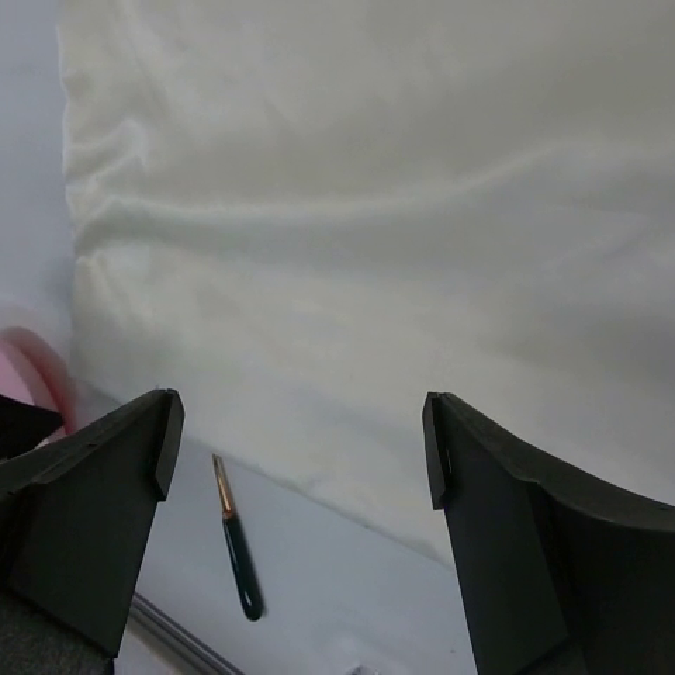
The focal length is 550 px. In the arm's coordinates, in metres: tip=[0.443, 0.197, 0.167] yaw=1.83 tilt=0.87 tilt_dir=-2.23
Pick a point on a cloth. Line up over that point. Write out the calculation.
Cloth: pixel (348, 207)
Going straight down, the gripper lands at: (487, 322)
Error right in the picture ≈ -0.077 m
Error up in the picture ≈ 0.053 m
Picture right, in the arm's axes = (cos(yaw), sin(yaw)) = (cos(1.83), sin(1.83)) = (-0.256, 0.967)
Picture up, in the arm's axes = (-sin(yaw), cos(yaw)) = (-0.967, -0.256)
Move = error right × picture right + error up × picture up = -0.077 × (-0.256, 0.967) + 0.053 × (-0.967, -0.256) = (-0.032, -0.088) m
Goal = tip + move = (0.443, 0.197) + (-0.032, -0.088) = (0.411, 0.109) m
Length of the move = √((-0.032)² + (-0.088)²) = 0.094 m
Lined up to begin with (within 0.02 m)? 0.094 ≥ 0.02, so no
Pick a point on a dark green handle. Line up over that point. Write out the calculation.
Dark green handle: pixel (248, 587)
Going straight down, the gripper lands at: (487, 322)
Error right in the picture ≈ -0.168 m
Error up in the picture ≈ -0.219 m
Picture right, in the arm's axes = (cos(yaw), sin(yaw)) = (cos(1.83), sin(1.83)) = (-0.256, 0.967)
Picture up, in the arm's axes = (-sin(yaw), cos(yaw)) = (-0.967, -0.256)
Move = error right × picture right + error up × picture up = -0.168 × (-0.256, 0.967) + (-0.219) × (-0.967, -0.256) = (0.255, -0.106) m
Goal = tip + move = (0.443, 0.197) + (0.255, -0.106) = (0.698, 0.091) m
Length of the move = √(0.255² + (-0.106)²) = 0.276 m
Lined up to begin with (within 0.02 m)? 0.276 ≥ 0.02, so no
